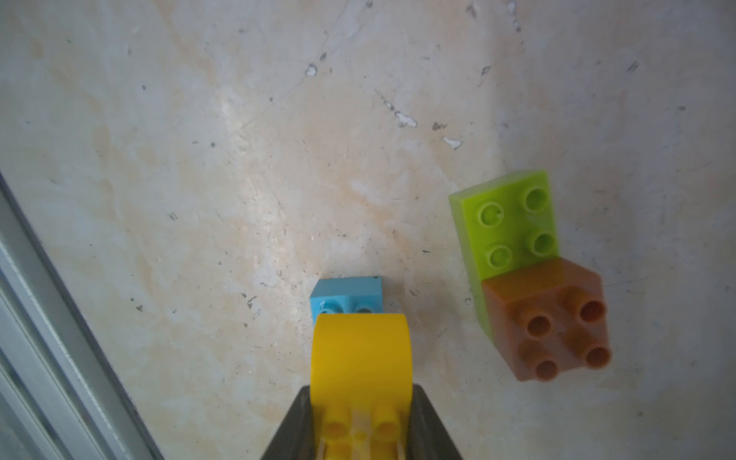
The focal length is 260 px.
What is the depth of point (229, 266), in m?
0.130
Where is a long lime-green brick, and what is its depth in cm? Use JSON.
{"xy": [502, 211], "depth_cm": 9.5}
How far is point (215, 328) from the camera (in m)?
0.139
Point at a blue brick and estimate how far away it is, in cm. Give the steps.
Position in the image: (338, 294)
Opposite edges: (310, 301), (382, 291)
Apparent span = √((382 - 310)² + (301 - 291)²) = 73 px
True span ≈ 3.2 cm
Depth = focal length · true span / apparent span = 260 · 3.2 / 73 = 11.4 cm
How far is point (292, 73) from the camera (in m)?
0.107
